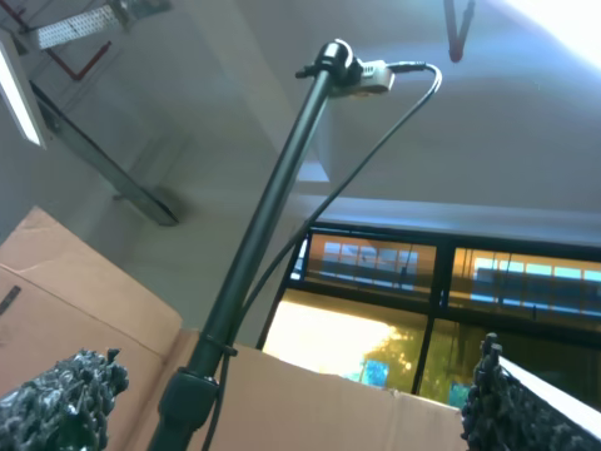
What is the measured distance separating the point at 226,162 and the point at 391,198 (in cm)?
174.3

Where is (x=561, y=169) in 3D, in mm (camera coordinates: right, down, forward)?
(1610, -344, 2505)

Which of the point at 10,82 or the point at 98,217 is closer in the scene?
the point at 10,82

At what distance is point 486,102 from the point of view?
7.746 feet

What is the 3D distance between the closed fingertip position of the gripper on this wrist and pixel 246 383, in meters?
1.132

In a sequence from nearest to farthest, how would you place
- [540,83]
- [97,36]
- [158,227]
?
[540,83] < [97,36] < [158,227]

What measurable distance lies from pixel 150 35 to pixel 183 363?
8.820ft

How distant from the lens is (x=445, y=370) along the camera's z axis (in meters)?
2.736

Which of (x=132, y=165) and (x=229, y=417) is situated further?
(x=132, y=165)

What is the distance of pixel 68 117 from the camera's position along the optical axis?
3457 mm

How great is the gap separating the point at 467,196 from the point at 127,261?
3405 mm

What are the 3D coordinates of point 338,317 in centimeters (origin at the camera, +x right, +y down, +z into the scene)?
(30.6, 73.8, 326.8)

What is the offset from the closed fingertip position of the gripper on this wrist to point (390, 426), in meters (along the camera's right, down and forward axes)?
(0.208, 0.430, 0.844)

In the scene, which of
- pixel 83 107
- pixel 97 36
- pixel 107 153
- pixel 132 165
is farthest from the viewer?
pixel 132 165

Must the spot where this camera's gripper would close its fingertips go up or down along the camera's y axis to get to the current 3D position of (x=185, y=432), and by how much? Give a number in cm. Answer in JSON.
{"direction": "down", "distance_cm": 8.8}

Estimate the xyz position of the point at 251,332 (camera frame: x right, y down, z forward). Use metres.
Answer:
(-0.408, 0.884, 3.355)

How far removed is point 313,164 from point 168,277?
1.812 meters

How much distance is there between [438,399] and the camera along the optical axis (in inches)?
104.30

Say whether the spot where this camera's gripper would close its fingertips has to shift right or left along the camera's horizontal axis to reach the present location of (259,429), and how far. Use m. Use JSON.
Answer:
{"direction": "left", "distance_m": 0.104}

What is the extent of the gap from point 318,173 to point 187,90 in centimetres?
133.4

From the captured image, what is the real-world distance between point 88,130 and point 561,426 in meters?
4.180

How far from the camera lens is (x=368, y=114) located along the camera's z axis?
2.820 metres

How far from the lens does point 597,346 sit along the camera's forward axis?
8.084ft

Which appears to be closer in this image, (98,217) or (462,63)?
(462,63)

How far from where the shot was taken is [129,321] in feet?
4.016

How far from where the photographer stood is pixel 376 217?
11.138ft

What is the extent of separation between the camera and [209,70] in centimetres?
315.0
